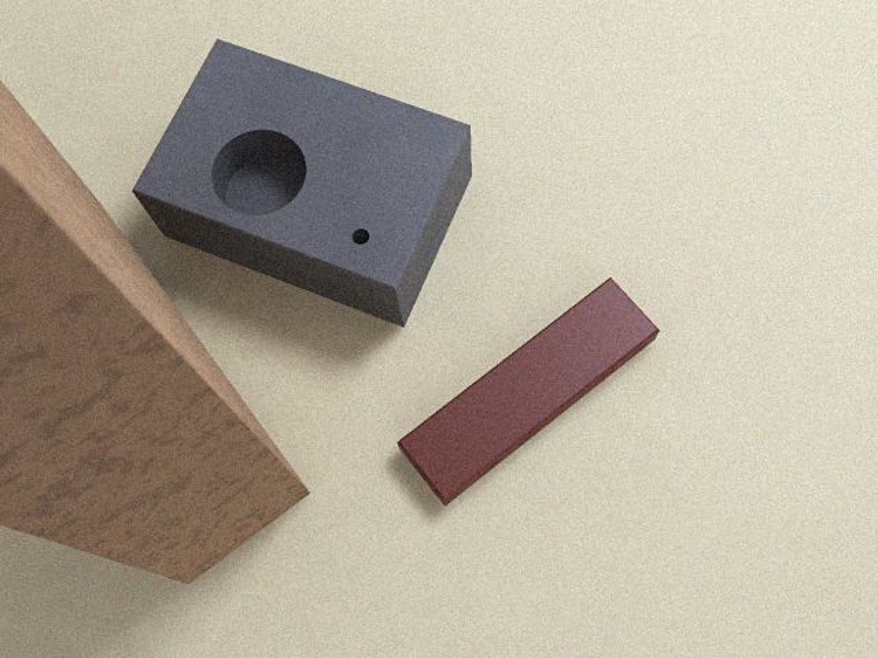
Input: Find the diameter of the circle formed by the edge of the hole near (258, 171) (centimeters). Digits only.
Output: 2.8
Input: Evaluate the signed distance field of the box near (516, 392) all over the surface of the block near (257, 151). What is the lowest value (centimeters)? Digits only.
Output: 2.9
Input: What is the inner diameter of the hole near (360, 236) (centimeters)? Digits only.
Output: 0.5
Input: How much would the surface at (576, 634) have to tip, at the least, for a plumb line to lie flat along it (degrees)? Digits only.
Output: 90
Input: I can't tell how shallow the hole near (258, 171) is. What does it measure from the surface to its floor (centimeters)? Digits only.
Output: 1.6
